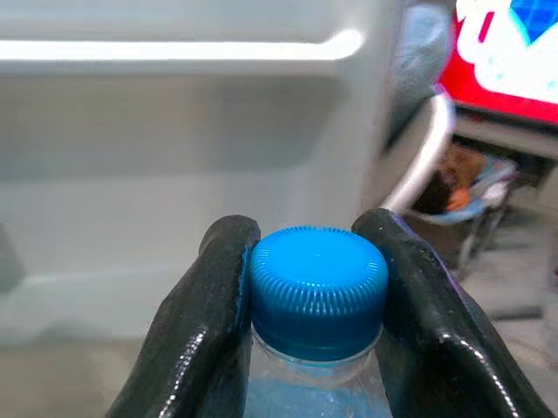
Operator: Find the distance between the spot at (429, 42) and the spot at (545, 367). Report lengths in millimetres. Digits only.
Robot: 946
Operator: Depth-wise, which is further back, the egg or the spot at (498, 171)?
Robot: not in view
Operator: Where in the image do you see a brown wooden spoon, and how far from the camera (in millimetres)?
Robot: not visible
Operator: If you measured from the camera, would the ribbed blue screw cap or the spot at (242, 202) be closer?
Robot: ribbed blue screw cap
